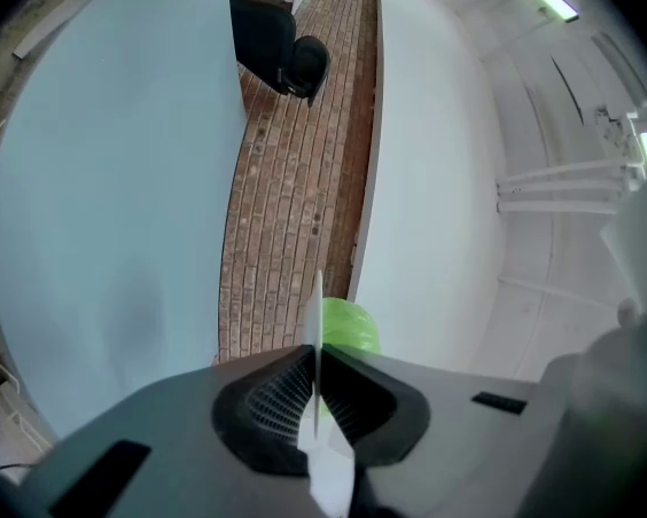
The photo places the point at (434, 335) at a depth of 1071 millimeters.
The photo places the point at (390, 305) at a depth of 899 millimeters.
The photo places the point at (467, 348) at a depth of 1283 millimeters.
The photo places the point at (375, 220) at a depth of 796 millimeters.
